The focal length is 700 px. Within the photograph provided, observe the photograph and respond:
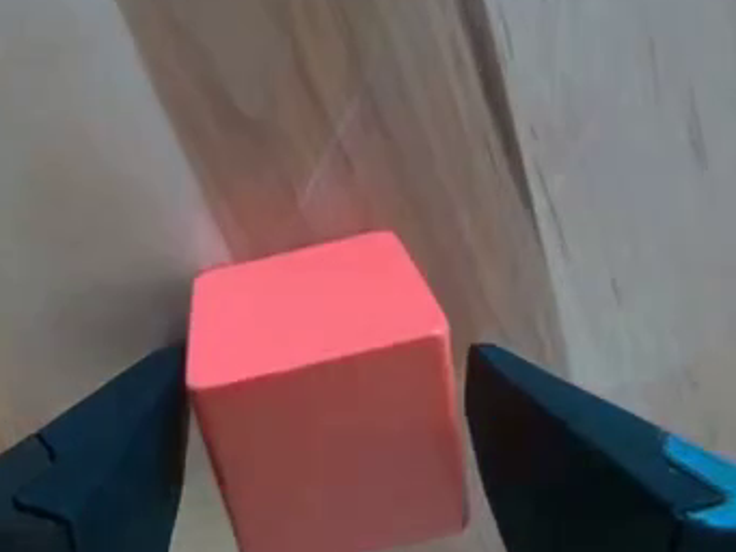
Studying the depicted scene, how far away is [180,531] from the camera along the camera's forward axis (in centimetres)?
11.7

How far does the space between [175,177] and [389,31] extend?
33 mm

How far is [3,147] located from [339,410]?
0.176 ft

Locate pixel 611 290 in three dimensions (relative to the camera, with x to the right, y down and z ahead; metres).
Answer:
(0.036, 0.002, 0.110)

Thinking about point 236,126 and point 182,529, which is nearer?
point 236,126

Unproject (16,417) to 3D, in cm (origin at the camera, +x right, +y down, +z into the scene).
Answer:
(-5.3, 2.1, 10.0)

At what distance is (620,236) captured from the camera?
0.106 metres

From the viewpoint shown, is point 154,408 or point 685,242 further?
point 685,242

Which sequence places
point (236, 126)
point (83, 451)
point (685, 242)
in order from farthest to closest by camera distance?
point (685, 242), point (236, 126), point (83, 451)

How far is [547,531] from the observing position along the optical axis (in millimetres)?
86

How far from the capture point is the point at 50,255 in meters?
0.090

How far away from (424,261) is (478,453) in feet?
0.093

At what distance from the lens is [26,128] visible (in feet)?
0.272

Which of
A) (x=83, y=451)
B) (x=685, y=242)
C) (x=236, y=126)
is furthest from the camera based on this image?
(x=685, y=242)

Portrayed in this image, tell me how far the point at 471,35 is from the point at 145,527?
0.235 feet

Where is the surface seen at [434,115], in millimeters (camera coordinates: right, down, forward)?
(8, -21, 93)

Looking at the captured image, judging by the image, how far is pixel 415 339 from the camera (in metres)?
0.078

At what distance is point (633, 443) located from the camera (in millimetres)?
78

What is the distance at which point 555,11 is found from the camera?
91 millimetres

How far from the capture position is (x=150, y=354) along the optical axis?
97 millimetres

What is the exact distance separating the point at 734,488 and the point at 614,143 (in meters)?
0.048

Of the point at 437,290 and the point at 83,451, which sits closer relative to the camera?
the point at 83,451

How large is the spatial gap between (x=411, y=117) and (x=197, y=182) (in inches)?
1.15
